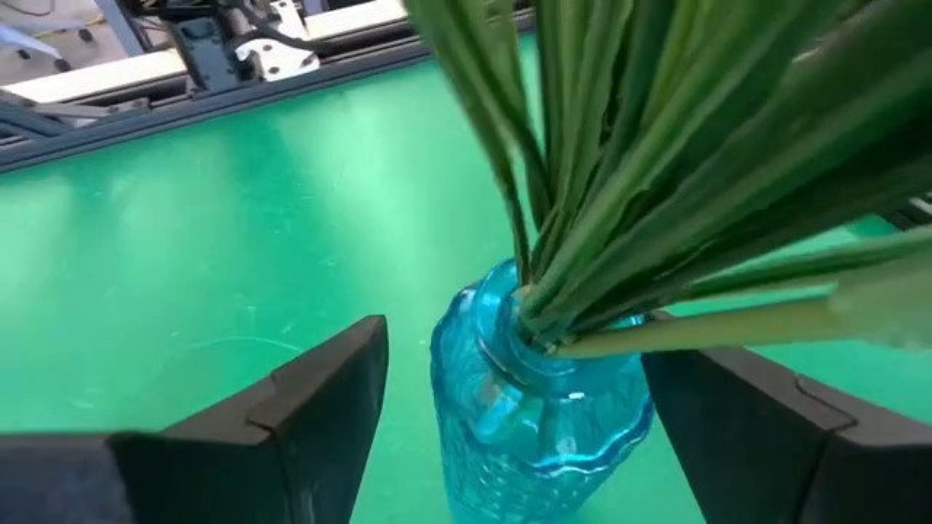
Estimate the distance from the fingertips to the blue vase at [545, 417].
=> It measures 2.1 cm.
